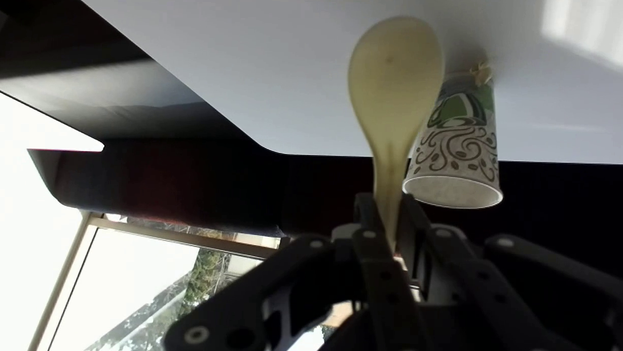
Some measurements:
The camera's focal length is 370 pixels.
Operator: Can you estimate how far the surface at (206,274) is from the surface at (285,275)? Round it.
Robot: 91 inches.
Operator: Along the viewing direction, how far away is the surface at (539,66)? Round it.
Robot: 13 inches.
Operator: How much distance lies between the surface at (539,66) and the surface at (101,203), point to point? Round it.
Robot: 66 inches.
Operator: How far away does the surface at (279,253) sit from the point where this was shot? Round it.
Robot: 5 inches.
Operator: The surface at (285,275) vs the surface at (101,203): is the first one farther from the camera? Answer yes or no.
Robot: No.
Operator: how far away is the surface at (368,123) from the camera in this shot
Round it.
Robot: 6 inches.
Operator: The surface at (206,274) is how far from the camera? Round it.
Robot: 89 inches.
